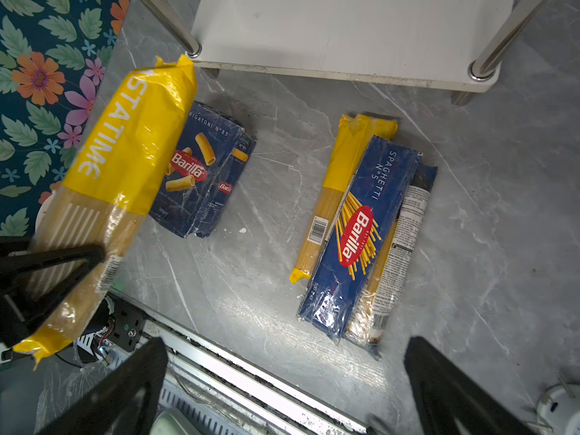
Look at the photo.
In this photo, which edge of the red logo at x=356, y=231 faces toward the white clock: right or left?
Options: left | right
right
As a shutter curtain closes across the frame starting from the left, which is hidden last, the white clock or the red logo?
Options: the red logo | the white clock
the white clock
